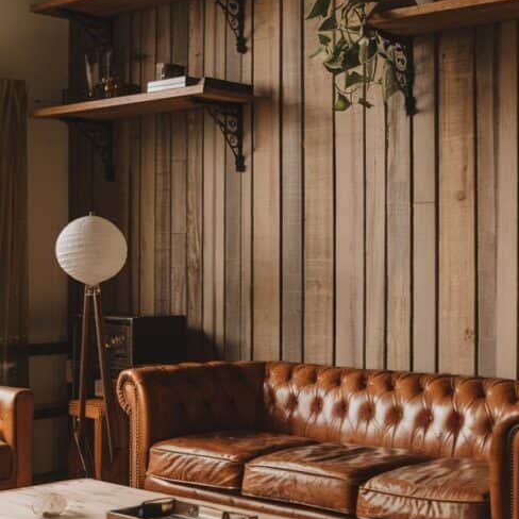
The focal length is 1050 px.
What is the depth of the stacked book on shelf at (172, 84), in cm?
505.1
